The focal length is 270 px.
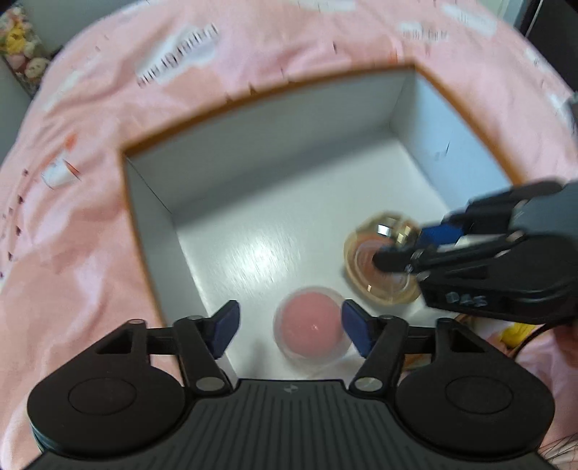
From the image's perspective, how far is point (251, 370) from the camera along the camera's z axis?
21.6 centimetres

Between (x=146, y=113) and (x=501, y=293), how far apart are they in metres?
0.405

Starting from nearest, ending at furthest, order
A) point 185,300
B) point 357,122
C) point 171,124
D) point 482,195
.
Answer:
1. point 171,124
2. point 185,300
3. point 482,195
4. point 357,122

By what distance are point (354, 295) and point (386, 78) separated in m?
0.216

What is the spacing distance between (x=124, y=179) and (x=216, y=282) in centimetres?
12.6

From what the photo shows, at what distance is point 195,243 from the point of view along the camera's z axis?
0.257 m

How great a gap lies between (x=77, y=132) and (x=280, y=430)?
45.1 cm

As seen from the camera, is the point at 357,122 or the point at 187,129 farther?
the point at 357,122

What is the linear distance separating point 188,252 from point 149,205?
0.226 ft

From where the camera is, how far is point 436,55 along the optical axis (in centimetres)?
37.0

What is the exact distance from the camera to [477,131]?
186 millimetres

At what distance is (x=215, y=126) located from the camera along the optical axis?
0.194 meters

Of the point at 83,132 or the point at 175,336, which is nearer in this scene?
the point at 175,336

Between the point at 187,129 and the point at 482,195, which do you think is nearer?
the point at 187,129

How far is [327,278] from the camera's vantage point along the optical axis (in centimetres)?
25.0

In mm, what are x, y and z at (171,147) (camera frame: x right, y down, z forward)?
(-93, -75, 189)

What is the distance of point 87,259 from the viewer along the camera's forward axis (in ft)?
0.685

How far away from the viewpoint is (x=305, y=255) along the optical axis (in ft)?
0.849

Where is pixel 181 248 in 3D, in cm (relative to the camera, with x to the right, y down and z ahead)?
(-10.8, 0.5, 25.4)

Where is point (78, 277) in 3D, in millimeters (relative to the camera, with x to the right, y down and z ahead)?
(-200, 32, 197)

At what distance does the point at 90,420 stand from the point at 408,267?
16.3cm

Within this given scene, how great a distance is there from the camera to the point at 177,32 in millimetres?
340

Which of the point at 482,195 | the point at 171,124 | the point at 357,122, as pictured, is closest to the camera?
the point at 171,124
